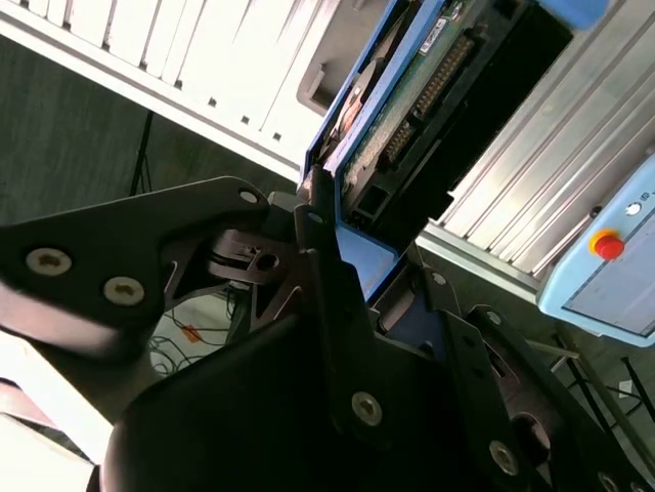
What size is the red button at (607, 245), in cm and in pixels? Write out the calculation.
Actual size ≈ 3.7 cm
Edge pixels: (595, 233), (618, 256)
Apparent size = sqrt((618 - 595)^2 + (256 - 233)^2) = 33 px
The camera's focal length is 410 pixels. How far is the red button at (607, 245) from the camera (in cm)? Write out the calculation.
Depth = focal length * actual size / apparent size = 410 * 3.7 / 33 = 46.0 cm
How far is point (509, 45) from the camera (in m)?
0.10
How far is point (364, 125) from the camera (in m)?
0.15
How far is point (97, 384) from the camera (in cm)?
6.4
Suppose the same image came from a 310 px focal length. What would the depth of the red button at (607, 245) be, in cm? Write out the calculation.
Depth = focal length * actual size / apparent size = 310 * 3.7 / 33 = 34.8 cm
